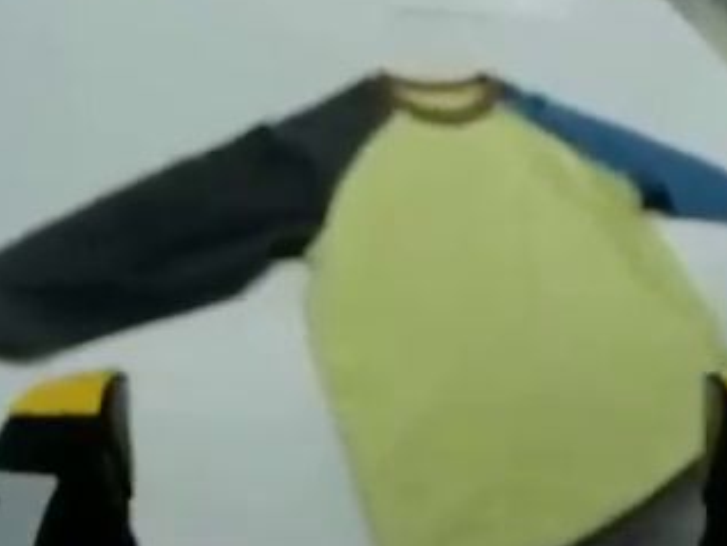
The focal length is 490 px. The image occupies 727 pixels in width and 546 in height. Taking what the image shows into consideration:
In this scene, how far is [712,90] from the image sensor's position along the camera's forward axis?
2.108 feet

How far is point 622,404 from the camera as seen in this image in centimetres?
34.0

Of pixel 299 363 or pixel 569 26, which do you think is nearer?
pixel 299 363

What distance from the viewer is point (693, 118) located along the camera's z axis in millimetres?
578

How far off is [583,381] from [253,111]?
36.2 cm

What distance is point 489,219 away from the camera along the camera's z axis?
405 mm

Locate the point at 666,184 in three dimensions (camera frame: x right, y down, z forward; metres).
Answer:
(0.349, -0.090, 0.480)

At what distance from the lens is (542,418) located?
1.070 feet

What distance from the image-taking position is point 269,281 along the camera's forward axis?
1.129ft

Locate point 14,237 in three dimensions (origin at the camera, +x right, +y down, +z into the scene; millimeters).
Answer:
(-270, -12, 307)

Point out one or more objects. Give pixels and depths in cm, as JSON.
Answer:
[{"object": "blue sleeve", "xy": [670, 177], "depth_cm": 49.1}, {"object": "dark grey sleeve", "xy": [120, 258], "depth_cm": 32.1}, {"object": "white table", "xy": [5, 28], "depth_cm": 40.1}]

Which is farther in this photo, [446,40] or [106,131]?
[446,40]

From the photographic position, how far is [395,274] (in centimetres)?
36.3

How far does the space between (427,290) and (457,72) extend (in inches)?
11.07

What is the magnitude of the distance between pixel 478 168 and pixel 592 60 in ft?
1.107

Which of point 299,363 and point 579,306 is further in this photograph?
point 579,306

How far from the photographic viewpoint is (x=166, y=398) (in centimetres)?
28.9

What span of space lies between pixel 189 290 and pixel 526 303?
0.252 meters
